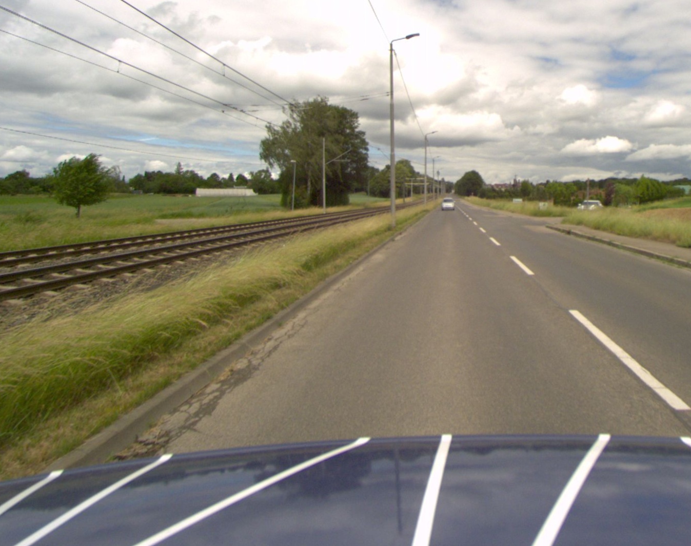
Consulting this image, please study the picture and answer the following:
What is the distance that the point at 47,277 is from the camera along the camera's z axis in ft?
38.2

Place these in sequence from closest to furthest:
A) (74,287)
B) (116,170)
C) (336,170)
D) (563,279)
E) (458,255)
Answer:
(563,279) → (74,287) → (458,255) → (116,170) → (336,170)

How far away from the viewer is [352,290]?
29.5 ft

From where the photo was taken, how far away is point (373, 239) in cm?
1640

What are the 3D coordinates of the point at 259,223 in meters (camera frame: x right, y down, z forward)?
(-5.01, -3.17, 30.81)

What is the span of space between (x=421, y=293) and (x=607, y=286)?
3483 millimetres

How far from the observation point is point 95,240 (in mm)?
21592

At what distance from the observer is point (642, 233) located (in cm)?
1551

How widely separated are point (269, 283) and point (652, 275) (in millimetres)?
7834

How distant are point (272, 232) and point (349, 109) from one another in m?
54.5

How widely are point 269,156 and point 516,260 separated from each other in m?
60.5

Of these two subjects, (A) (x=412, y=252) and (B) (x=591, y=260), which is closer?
(B) (x=591, y=260)

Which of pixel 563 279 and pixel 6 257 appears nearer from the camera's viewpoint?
pixel 563 279

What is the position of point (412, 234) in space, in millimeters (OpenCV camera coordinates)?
(3174, -1753, 21420)

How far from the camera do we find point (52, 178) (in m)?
34.7

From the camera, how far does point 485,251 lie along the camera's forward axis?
13648 mm

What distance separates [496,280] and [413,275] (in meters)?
1.98

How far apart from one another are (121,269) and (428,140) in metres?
42.8

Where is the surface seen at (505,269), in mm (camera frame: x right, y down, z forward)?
(3679, -46, 10271)

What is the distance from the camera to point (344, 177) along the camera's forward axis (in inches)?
3124

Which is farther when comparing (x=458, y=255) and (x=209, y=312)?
(x=458, y=255)

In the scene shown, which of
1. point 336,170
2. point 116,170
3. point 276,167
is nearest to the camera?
point 116,170

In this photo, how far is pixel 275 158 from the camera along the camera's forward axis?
69.4 m
